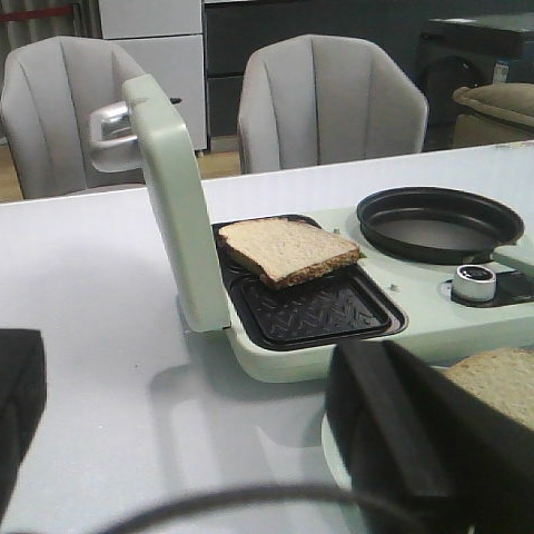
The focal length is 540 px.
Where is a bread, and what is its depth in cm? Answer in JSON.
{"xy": [286, 250], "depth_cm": 54.9}
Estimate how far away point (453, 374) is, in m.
0.435
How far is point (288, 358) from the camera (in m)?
0.426
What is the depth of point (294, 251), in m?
0.546
